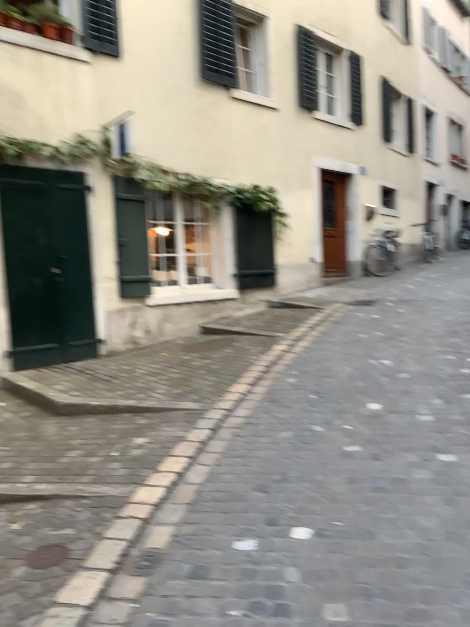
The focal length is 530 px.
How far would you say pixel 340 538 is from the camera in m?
2.43

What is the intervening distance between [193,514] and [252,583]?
2.12ft

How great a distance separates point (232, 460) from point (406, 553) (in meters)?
1.32

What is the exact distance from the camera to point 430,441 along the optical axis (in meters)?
3.30

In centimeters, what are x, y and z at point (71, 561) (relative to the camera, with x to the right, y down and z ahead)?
(-75, 114, 240)

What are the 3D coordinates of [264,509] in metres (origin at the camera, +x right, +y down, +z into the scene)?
(0.15, 1.03, 2.75)

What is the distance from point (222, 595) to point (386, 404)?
224 centimetres

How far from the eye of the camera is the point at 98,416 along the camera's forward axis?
4320mm

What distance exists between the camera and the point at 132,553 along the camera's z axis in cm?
247

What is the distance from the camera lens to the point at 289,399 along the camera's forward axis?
14.2 feet

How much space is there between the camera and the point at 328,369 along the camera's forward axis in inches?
196

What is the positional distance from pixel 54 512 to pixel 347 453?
1749mm

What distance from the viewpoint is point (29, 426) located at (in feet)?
14.0

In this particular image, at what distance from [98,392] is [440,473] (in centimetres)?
307

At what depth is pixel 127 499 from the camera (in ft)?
9.62

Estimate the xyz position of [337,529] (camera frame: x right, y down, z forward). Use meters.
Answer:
(0.49, 1.03, 2.50)

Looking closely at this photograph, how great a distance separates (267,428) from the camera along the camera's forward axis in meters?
3.80
